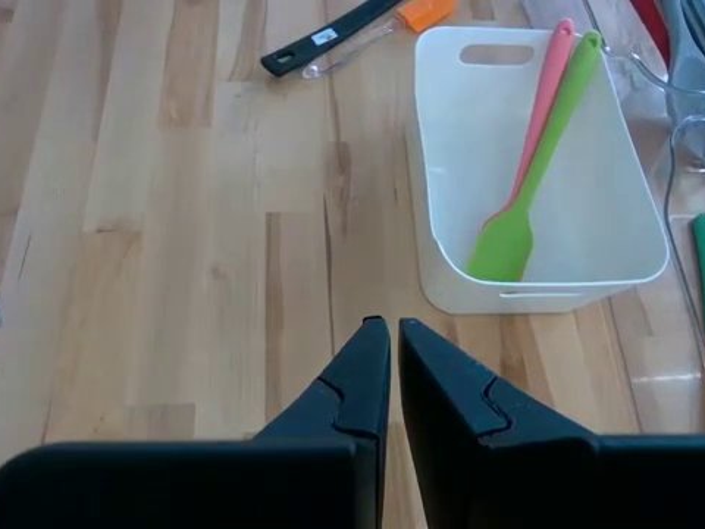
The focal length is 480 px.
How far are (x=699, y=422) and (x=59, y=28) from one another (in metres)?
0.590

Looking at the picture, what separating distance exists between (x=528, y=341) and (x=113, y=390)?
27.4 cm

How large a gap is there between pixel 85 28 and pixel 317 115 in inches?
8.78

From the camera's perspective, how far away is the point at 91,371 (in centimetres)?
30.2

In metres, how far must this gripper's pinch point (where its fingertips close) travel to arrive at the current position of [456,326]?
0.233

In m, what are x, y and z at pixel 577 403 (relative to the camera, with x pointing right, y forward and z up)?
(0.150, 0.318, -0.093)

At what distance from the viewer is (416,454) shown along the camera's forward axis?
89 millimetres

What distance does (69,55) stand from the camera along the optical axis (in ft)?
1.324

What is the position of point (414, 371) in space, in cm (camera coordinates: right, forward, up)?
(1.1, 8.7, -1.9)

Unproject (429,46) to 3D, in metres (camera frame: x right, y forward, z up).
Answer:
(0.055, 0.338, 0.155)

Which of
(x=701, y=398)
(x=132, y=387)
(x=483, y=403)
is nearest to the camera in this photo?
(x=483, y=403)

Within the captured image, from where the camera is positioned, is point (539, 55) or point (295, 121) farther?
point (295, 121)

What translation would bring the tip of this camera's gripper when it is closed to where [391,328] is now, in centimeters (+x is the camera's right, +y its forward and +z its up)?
(1.5, 22.0, -2.6)

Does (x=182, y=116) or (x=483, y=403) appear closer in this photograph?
(x=483, y=403)

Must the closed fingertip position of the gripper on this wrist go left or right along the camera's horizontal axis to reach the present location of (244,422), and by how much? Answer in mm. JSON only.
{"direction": "left", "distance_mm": 79}

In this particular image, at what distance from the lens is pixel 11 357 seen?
30.2cm

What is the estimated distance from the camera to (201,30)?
42.6cm

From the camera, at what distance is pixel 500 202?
0.372m

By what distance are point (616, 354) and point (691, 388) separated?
5.5cm

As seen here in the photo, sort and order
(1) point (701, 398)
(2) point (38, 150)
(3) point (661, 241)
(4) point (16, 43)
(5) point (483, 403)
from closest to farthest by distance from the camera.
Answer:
1. (5) point (483, 403)
2. (3) point (661, 241)
3. (1) point (701, 398)
4. (2) point (38, 150)
5. (4) point (16, 43)

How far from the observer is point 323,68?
41.8 cm

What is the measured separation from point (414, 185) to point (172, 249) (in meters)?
0.181

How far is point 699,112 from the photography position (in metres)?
0.314

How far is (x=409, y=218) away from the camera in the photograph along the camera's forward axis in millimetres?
364

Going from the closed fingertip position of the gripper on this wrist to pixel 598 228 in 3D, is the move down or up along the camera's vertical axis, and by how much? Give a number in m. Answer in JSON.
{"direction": "up", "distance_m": 0.043}

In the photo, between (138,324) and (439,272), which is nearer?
(439,272)

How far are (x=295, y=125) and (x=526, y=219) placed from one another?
19.6 cm
